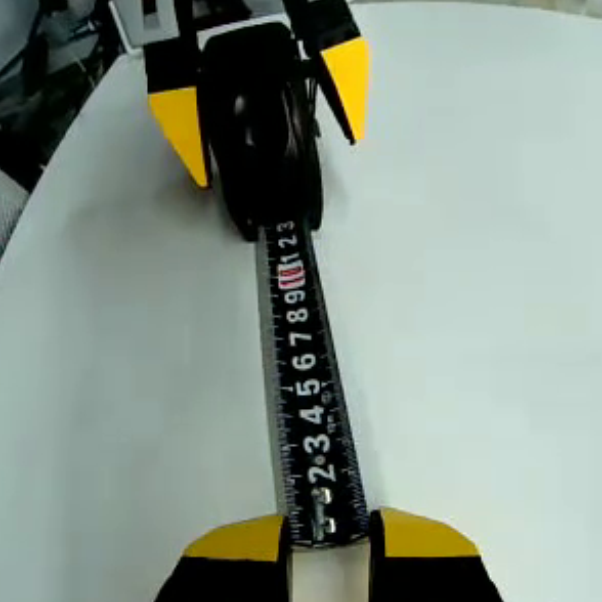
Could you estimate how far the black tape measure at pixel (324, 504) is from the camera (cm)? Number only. 11
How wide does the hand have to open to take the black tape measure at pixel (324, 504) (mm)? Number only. 23
